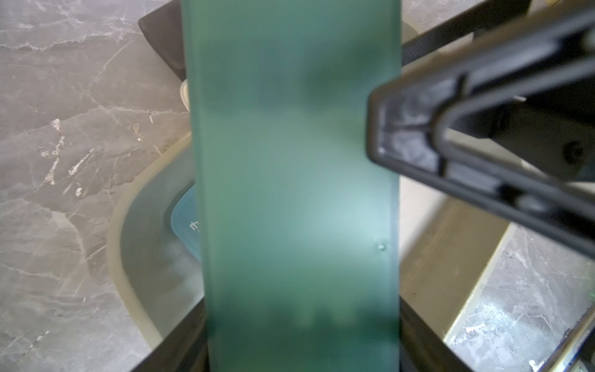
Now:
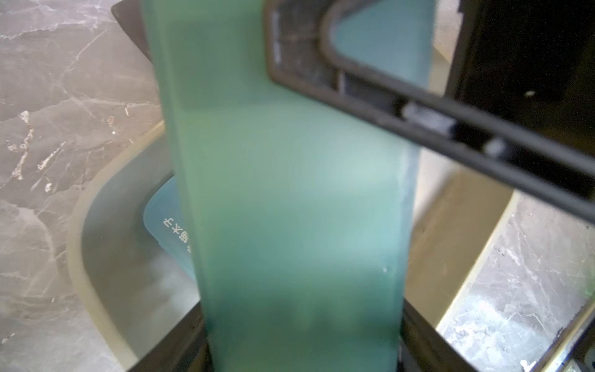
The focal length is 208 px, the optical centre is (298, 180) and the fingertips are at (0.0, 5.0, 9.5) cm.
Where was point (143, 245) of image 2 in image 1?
[169, 247]
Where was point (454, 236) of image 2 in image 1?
[465, 239]
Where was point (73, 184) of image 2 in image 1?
[102, 189]
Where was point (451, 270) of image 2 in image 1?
[463, 272]
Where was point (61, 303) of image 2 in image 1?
[92, 302]
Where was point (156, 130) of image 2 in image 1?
[184, 142]
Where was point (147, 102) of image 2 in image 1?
[170, 110]
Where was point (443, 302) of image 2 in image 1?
[456, 304]
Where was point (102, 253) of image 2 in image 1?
[137, 255]
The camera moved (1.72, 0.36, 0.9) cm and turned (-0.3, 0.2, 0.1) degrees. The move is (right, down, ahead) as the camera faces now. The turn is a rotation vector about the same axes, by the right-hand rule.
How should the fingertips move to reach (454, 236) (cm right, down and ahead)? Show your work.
Same point in image 1: (465, 239)
Lens distortion: small
With the camera's turn undone = (465, 239) rotated by (0.3, -0.2, -0.1) degrees = (464, 237)
Shift in x = 464 - 454 = 10 px
Pixels from centre = 464 - 298 = 166 px
Depth = (focal length × move right - pixels from centre × move ahead) / shift = (208 × 1.72 - 166 × 0.9) / 10 = (357.76 - 149.4) / 10 = 208.36 / 10 = 20.8 cm
Right of the camera ≈ 15.6 cm
Down from the camera ≈ 5.2 cm
From the fingertips = (right, down, depth) - fingertips = (15.6, 5.2, 20.8) - (0.0, 5.0, 9.5) = (15.6, 0.2, 11.3) cm
Between the fingers? no
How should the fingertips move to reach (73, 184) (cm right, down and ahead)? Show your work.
Same point in image 1: (102, 189)
Lens distortion: small
With the camera's turn undone = (102, 189) rotated by (0.3, -0.2, -0.1) degrees = (101, 188)
Shift in x = 101 - 73 = 28 px
Pixels from centre = 101 - 298 = -197 px
Depth = (focal length × move right - pixels from centre × move ahead) / shift = (208 × 1.72 - (-197) × 0.9) / 28 = (357.76 - (-177.3)) / 28 = 535.06 / 28 = 19.1 cm
Right of the camera = (x - centre x) × depth / focal length = (73 - 298) × 19.1 / 208 = -20.7 cm
Down from the camera = (y - centre y) × depth / focal length = (184 - 180) × 19.1 / 208 = 0.4 cm
From the fingertips = (right, down, depth) - fingertips = (-20.7, 0.4, 19.1) - (0.0, 5.0, 9.5) = (-20.7, -4.6, 9.6) cm
Between the fingers? no
